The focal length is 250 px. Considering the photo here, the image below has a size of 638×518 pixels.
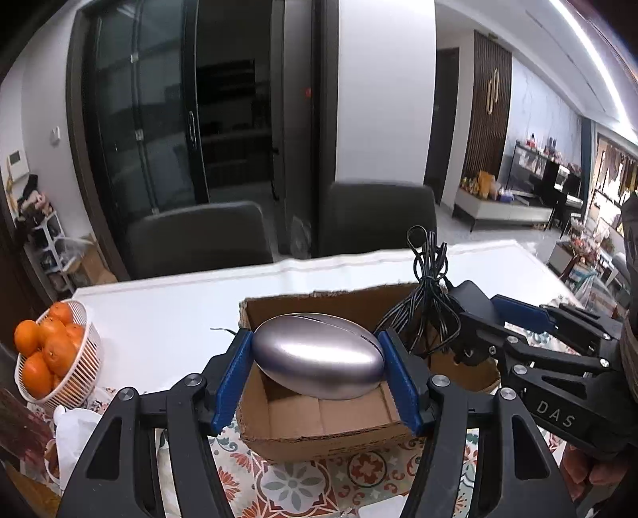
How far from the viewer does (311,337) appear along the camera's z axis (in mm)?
96

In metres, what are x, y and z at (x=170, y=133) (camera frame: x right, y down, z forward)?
(-0.788, -0.741, 0.995)

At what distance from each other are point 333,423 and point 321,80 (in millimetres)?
1350

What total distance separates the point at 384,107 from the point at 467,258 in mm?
968

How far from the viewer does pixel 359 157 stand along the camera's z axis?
3.992ft

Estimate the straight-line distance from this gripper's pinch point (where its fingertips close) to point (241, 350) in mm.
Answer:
50

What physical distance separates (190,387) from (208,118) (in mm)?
3369

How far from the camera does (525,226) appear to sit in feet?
8.03

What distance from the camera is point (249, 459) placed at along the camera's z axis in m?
0.23

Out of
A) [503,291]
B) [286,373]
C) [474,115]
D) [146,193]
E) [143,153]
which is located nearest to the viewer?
[286,373]

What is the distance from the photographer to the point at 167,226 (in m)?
0.52

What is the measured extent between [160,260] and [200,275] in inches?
5.75

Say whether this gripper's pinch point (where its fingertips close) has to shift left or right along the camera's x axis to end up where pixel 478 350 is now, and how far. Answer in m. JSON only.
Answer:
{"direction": "right", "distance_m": 0.100}

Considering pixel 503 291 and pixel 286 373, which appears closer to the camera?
pixel 286 373

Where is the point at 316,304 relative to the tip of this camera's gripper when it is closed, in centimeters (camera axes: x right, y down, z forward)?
(0.0, -0.1, 11.5)

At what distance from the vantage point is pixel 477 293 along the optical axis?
0.14m

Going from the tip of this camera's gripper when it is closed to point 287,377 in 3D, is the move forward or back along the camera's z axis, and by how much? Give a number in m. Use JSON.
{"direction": "back", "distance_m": 0.042}

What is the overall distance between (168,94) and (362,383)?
4.810 feet

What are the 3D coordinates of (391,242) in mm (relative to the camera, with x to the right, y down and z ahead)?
(233, -89, 734)

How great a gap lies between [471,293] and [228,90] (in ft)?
10.97

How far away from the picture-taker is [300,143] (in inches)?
51.78

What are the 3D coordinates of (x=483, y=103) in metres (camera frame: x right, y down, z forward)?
(1.763, -1.765, 1.669)

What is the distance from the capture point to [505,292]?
457 millimetres

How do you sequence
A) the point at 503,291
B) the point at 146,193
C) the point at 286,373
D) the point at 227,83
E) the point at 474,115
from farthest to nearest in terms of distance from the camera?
1. the point at 227,83
2. the point at 474,115
3. the point at 146,193
4. the point at 503,291
5. the point at 286,373

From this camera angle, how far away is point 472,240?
2.09 meters

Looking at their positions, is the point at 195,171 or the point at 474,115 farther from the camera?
the point at 474,115
